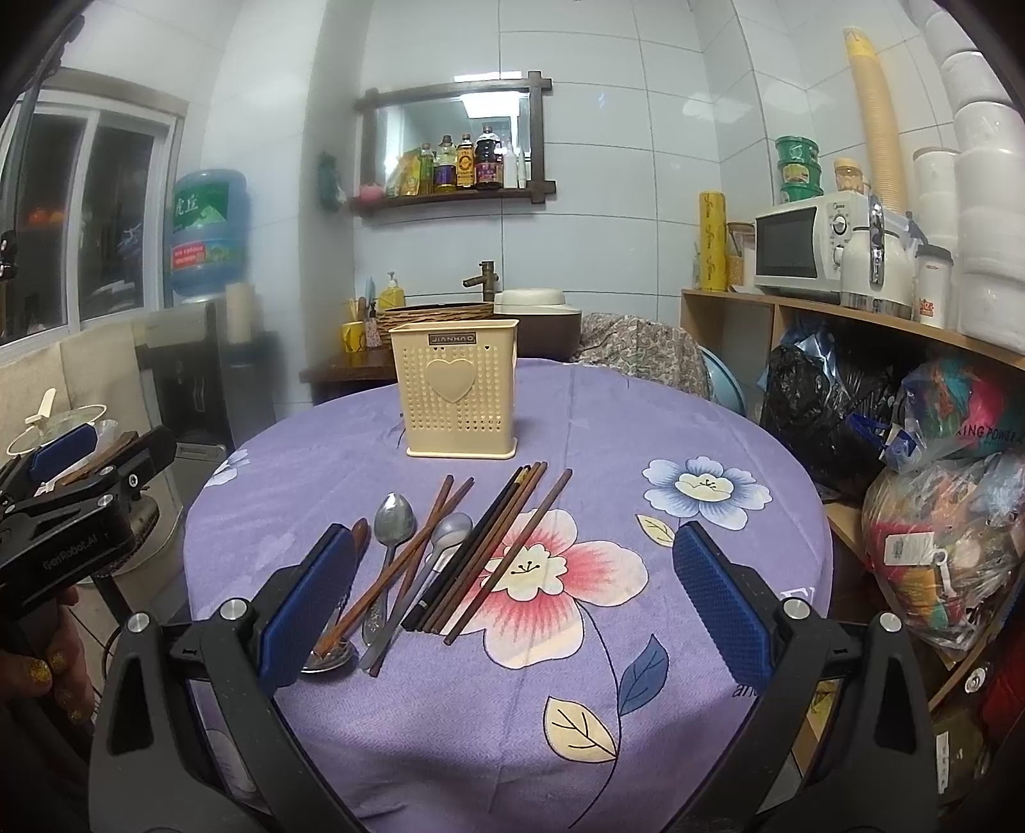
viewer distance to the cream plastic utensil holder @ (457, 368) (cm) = 42.3
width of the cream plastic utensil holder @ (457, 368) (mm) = 131
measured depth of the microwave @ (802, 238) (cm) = 72.1
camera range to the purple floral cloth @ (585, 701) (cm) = 16.4
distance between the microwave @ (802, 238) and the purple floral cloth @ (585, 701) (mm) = 1064
